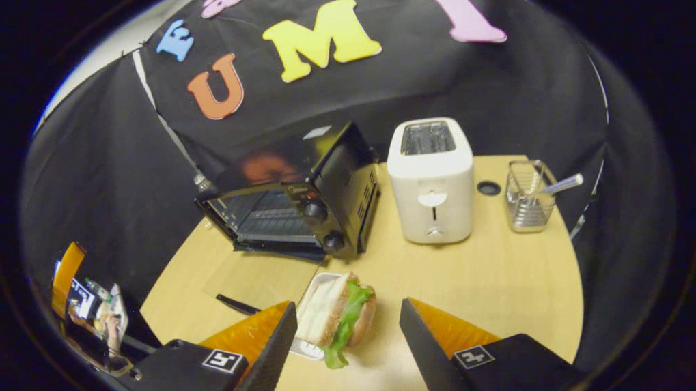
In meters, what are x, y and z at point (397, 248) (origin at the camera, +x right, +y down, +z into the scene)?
(0.091, 0.108, 0.380)

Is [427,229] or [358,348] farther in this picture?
[427,229]

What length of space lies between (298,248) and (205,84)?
898 millimetres

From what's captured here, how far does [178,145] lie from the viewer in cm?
96.1

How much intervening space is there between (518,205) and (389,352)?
13.62 inches

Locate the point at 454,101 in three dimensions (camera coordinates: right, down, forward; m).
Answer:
(0.304, -0.314, 0.523)

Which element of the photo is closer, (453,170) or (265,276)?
(453,170)

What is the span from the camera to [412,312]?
0.114 m

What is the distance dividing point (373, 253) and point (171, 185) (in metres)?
1.177

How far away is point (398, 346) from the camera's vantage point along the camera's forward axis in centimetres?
21.8

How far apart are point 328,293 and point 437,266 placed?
200mm

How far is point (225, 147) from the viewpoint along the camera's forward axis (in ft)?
2.954

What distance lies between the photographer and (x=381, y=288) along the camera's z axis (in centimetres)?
31.3

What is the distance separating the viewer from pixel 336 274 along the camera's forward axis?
31.1cm

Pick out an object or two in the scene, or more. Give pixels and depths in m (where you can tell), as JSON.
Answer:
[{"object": "wire basket", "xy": [527, 203]}, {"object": "sandwich", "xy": [339, 316], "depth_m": 0.190}, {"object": "white toaster", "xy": [432, 179], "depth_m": 0.281}, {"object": "white tray", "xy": [311, 349]}]

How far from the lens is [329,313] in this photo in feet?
0.619

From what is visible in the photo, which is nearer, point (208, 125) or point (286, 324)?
point (286, 324)

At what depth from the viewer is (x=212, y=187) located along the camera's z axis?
0.432 meters
